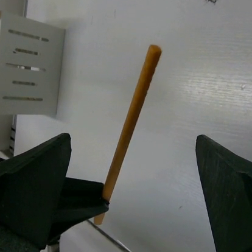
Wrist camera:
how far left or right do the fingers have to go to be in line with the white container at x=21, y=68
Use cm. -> 22.9cm left
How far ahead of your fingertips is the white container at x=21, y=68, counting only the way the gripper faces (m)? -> approximately 0.274m
